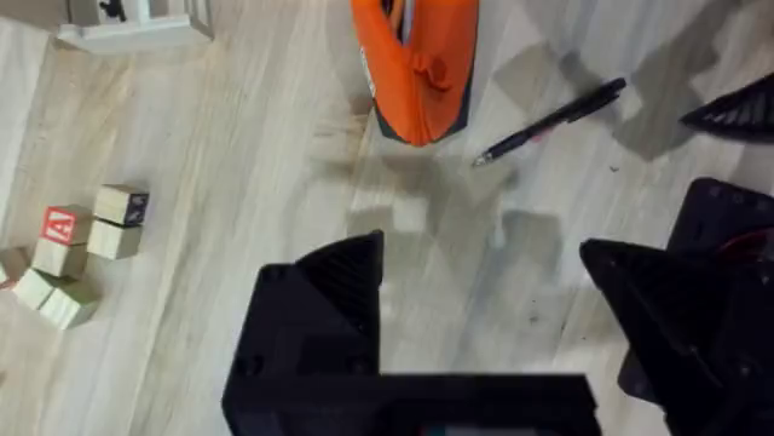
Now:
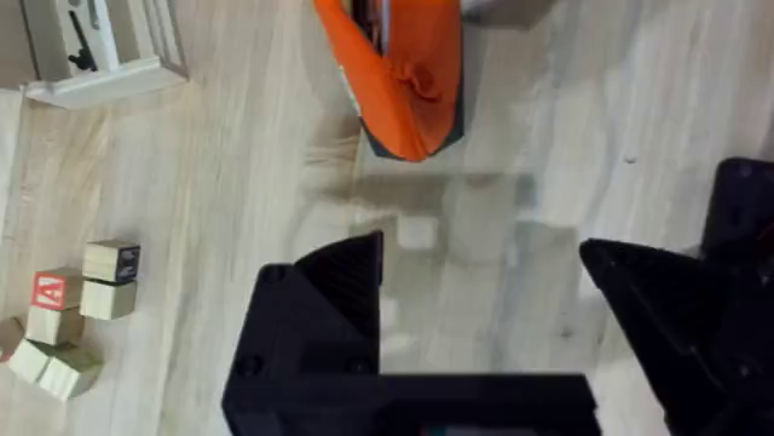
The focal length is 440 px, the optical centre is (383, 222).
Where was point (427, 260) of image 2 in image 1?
[416, 238]
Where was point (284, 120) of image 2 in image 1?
[300, 91]
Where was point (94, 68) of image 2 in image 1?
[124, 18]
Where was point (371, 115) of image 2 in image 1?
[385, 99]
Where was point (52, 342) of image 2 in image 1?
[57, 274]
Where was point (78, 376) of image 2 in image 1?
[78, 308]
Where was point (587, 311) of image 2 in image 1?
[554, 300]
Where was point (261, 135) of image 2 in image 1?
[277, 102]
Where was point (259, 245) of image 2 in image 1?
[263, 206]
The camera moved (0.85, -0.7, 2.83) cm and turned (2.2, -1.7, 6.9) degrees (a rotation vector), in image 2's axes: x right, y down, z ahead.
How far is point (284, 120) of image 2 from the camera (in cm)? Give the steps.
Same point in image 1: (300, 91)
Lens distortion: small
Corrected for the turn = (300, 91) rotated by (-2.2, 1.7, -6.9) degrees = (300, 120)
Disparity in x = 300 - 284 = 16 px
Pixels from centre = 300 - 383 = -83 px
Depth = (focal length · move right - pixels from centre · move ahead) / disparity = (440 · 0.85 - (-83) · 2.83) / 16 = (374 - (-234.89)) / 16 = 608.89 / 16 = 38.1 cm
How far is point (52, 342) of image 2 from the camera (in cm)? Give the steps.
Same point in image 1: (57, 274)
Lens distortion: small
Corrected for the turn = (57, 274) rotated by (-2.2, 1.7, -6.9) degrees = (84, 327)
Disparity in x = 84 - 52 = 32 px
Pixels from centre = 84 - 383 = -299 px
Depth = (focal length · move right - pixels from centre · move ahead) / disparity = (440 · 0.85 - (-299) · 2.83) / 32 = (374 - (-846.17)) / 32 = 1220.17 / 32 = 38.1 cm
